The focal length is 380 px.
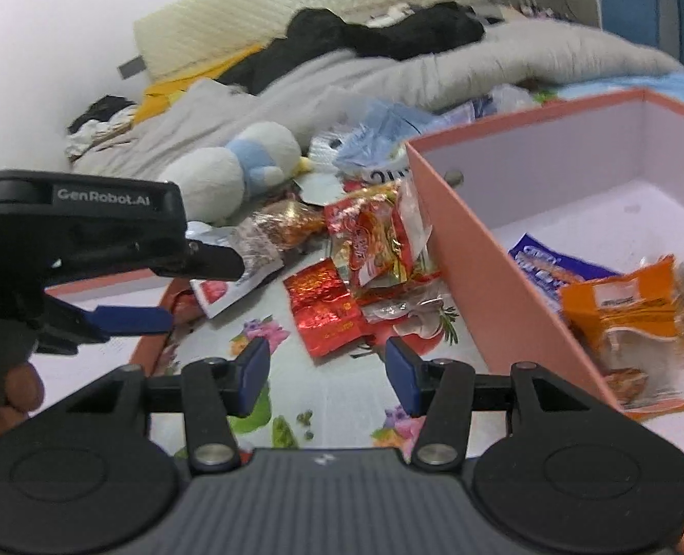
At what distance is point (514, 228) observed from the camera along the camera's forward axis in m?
0.361

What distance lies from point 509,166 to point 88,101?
7.595 feet

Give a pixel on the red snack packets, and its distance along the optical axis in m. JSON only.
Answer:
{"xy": [328, 309], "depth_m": 0.340}

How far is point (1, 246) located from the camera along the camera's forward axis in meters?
0.091

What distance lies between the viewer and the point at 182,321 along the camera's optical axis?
14.31 inches

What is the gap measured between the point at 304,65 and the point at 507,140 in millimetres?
595

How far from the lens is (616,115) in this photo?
0.996ft

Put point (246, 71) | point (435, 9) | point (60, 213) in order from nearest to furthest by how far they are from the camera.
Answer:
1. point (60, 213)
2. point (435, 9)
3. point (246, 71)

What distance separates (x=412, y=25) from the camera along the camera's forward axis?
0.755 meters

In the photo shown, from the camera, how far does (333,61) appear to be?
755 millimetres

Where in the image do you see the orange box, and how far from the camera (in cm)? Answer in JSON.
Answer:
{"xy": [485, 265], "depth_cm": 19.9}

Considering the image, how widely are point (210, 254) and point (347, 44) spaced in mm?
821

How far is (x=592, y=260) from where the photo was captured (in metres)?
0.297

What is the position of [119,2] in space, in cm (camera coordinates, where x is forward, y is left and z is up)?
(139.9, 120.2, 148.7)

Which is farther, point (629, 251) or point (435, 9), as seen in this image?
point (435, 9)

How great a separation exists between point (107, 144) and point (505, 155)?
1174 millimetres

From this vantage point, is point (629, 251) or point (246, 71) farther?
point (246, 71)

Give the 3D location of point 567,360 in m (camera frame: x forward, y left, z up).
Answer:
(0.124, -0.086, -0.033)

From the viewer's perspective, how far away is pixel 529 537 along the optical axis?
0.125 ft
